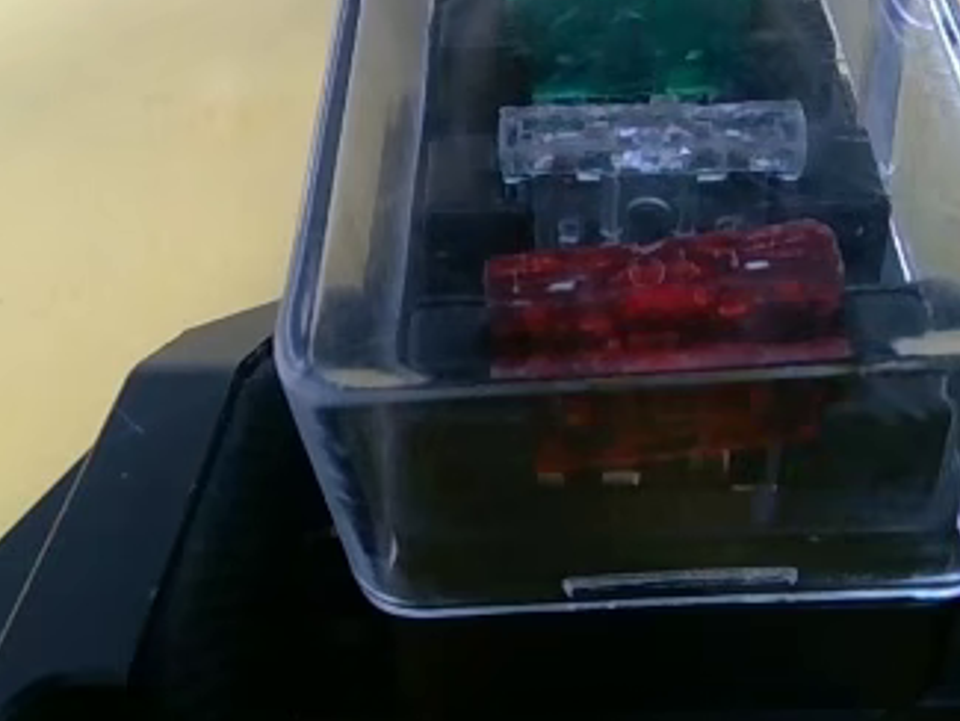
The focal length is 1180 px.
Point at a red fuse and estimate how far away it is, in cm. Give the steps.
Pixel: (722, 296)
Endpoints: (491, 316), (844, 289)
Size in pixels = sqrt((844 - 491)**2 + (316 - 289)**2) = 354 px
Physical size ~ 2.0 cm
Distance from the camera = focal length * physical size / size in pixels = 1180 * 2.0 / 354 = 6.7 cm
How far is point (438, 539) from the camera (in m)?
0.067
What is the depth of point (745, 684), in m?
0.075
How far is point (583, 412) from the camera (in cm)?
6.3
